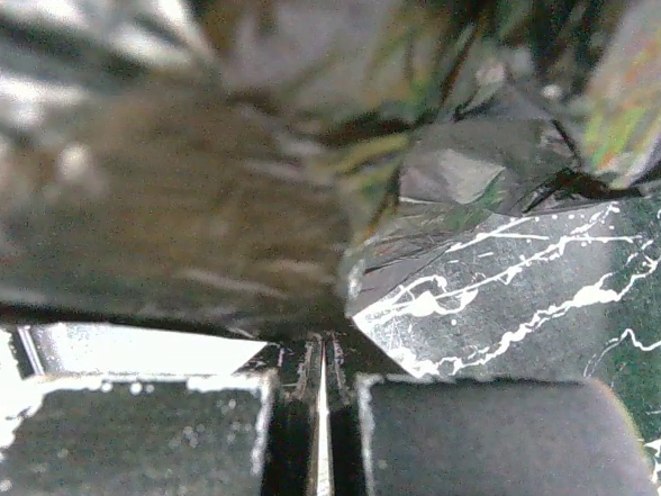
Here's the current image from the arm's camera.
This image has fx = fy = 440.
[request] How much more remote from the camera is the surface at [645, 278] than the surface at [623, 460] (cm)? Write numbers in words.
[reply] Twenty-five centimetres
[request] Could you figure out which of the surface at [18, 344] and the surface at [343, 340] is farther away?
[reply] The surface at [18, 344]
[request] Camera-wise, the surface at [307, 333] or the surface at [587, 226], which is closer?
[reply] The surface at [307, 333]
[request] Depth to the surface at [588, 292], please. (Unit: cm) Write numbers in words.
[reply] Twenty-nine centimetres
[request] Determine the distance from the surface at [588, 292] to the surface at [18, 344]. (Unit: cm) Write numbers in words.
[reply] Forty-one centimetres
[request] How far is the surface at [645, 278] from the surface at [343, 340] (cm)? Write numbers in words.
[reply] Twenty-seven centimetres
